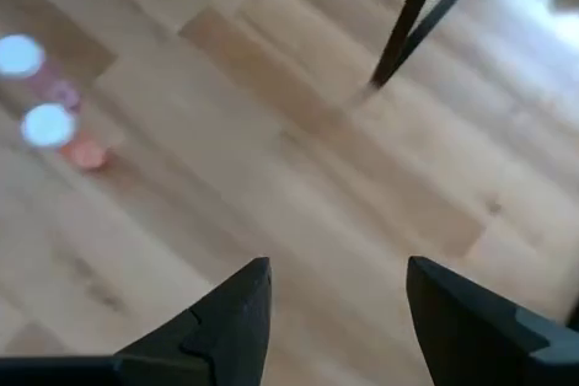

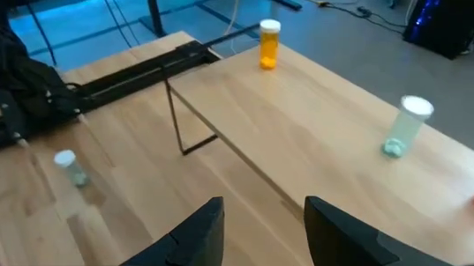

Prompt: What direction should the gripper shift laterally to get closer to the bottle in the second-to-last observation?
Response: left

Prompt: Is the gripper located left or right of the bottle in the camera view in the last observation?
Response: left

